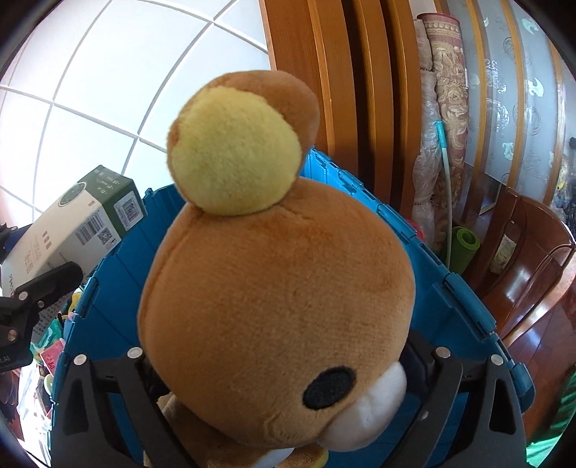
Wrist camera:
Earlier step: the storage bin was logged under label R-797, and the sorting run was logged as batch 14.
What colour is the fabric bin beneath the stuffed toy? The fabric bin is dark teal blue.
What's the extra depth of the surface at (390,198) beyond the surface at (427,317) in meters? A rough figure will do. 0.64m
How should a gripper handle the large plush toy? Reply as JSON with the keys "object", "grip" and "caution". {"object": "plush toy", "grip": "close gently but firmly on the soft body", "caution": "avoid pulling on the ear or nose"}
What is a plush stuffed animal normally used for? It is normally used for cuddling, play or decoration.
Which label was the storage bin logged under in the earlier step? The storage bin was logged under label R-797.
